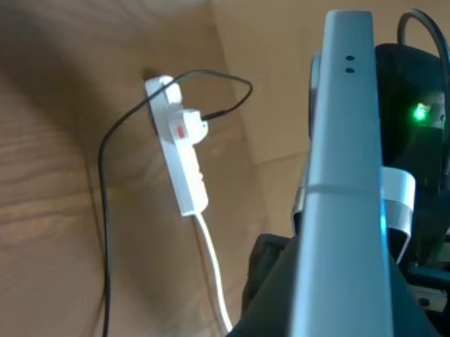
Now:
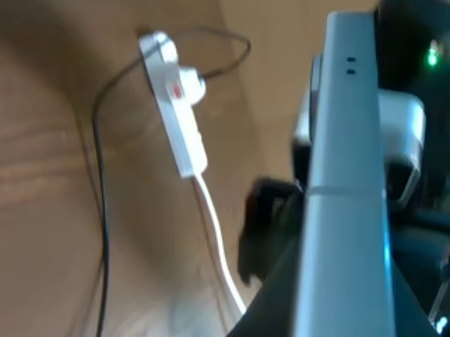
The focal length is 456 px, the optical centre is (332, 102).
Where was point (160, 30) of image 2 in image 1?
[164, 72]
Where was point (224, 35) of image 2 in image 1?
[226, 77]
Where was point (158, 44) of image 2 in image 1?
[163, 85]
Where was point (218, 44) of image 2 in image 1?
[220, 85]
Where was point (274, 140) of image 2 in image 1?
[274, 177]
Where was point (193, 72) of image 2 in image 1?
[196, 112]
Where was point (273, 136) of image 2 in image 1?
[272, 173]
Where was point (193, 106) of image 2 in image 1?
[195, 146]
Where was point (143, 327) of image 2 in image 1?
out of view
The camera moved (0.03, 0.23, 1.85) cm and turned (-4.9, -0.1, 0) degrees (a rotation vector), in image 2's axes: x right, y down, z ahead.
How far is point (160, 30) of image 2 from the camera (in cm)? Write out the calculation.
Match in image 1: (164, 72)
Lens distortion: small
Corrected for the turn = (164, 72) rotated by (4.9, 0.1, 0) degrees = (163, 33)
Parallax in x = 163 - 160 = 3 px, too small to triangulate
Estimated depth: about 71.4 cm
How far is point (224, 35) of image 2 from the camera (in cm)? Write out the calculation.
Match in image 1: (226, 77)
Lens distortion: small
Corrected for the turn = (226, 77) rotated by (4.9, 0.1, 0) degrees = (226, 38)
Parallax in y = 38 - 35 = 3 px, too small to triangulate
Estimated depth: about 103.8 cm
